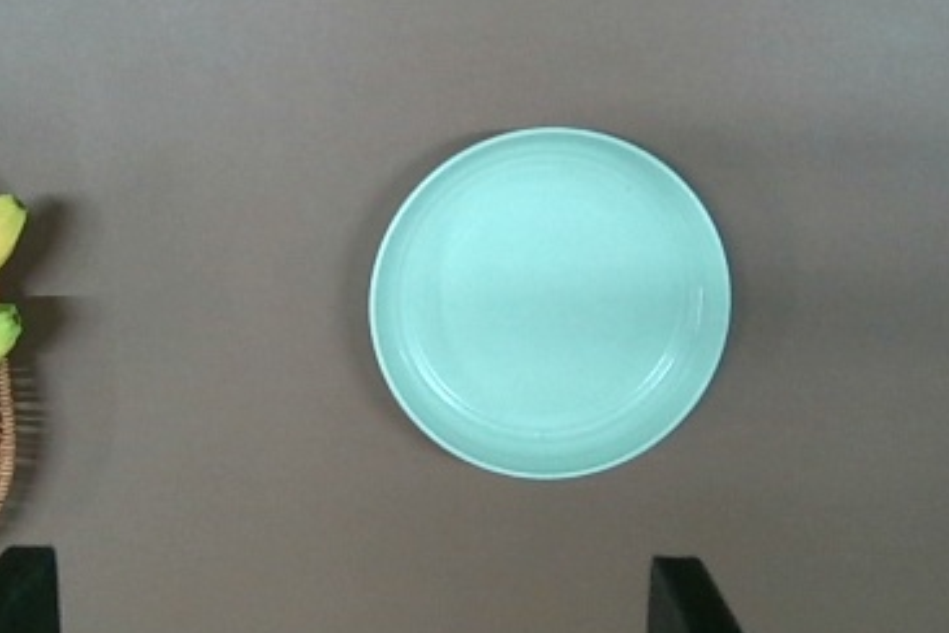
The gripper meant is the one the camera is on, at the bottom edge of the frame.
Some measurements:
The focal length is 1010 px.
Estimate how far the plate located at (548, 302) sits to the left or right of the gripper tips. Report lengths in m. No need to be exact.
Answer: right by 0.08
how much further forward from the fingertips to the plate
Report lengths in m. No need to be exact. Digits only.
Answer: 0.41
